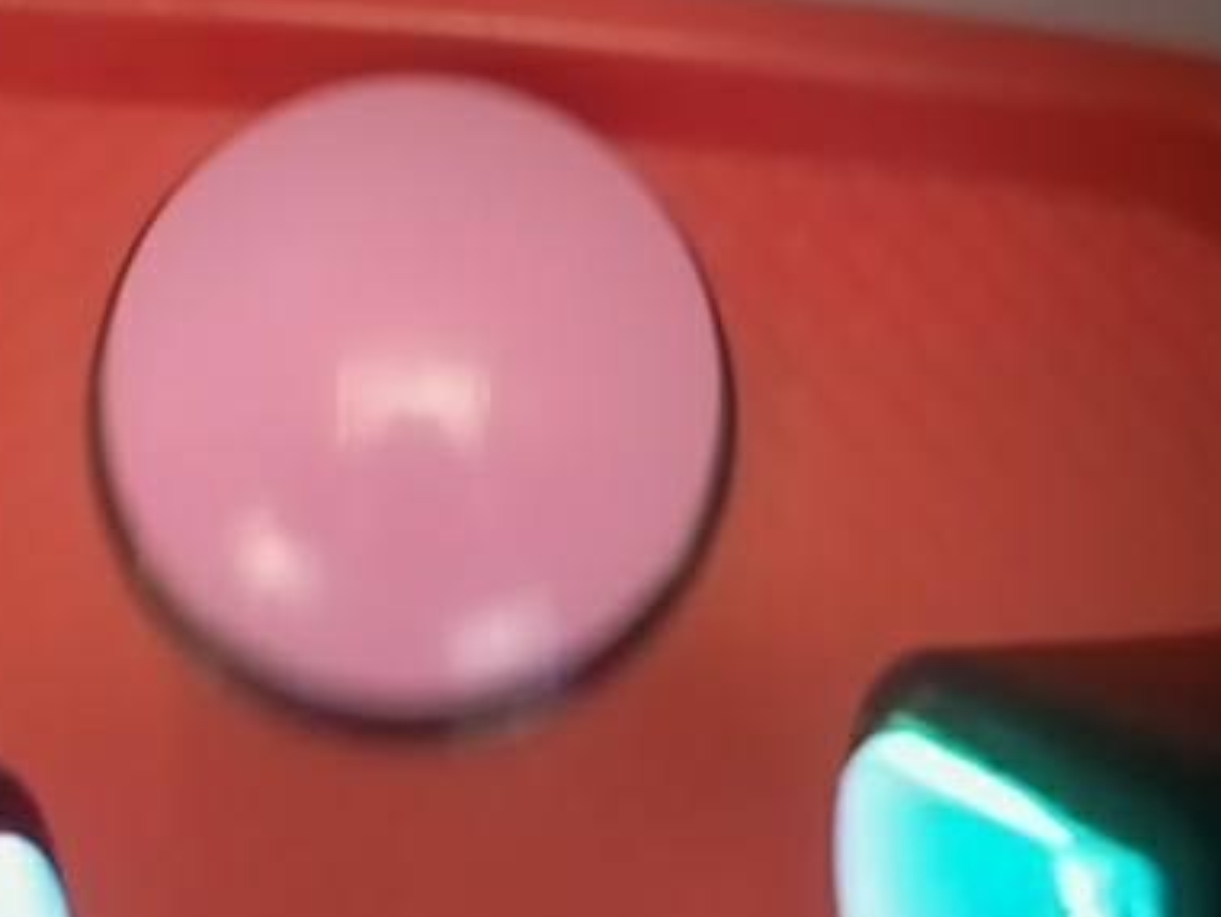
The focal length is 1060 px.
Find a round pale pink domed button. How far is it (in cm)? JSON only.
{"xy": [411, 395], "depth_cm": 11.8}
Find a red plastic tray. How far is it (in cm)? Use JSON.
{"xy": [1097, 354], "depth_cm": 15.8}
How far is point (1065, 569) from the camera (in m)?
0.15
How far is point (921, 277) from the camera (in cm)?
15.8
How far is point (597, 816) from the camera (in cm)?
14.9
